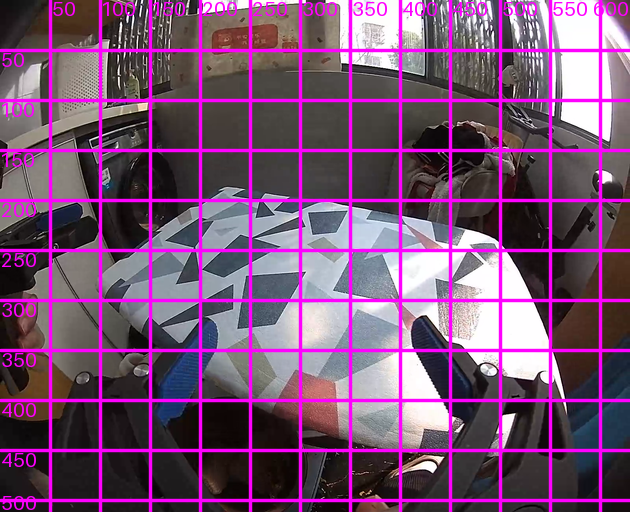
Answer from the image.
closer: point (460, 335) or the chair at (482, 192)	point (460, 335)
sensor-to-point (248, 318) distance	35.7 centimetres
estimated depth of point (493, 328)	31.4 centimetres
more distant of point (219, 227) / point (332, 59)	point (332, 59)
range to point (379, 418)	22.6 centimetres
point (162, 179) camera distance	103.5 centimetres
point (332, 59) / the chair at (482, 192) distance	106.1 centimetres
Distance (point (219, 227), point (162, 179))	75.4 centimetres
